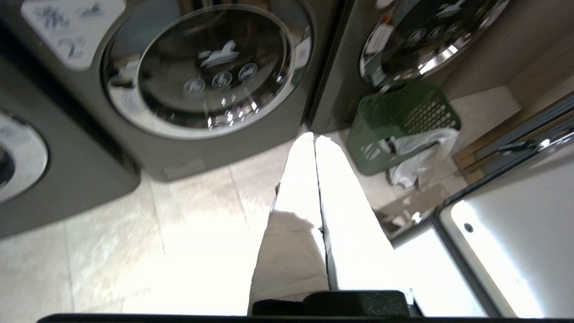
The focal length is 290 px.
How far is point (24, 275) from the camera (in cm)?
110.2
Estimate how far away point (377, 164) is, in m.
1.261
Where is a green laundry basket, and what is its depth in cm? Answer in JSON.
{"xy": [409, 111], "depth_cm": 140.5}
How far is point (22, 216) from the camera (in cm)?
103.2
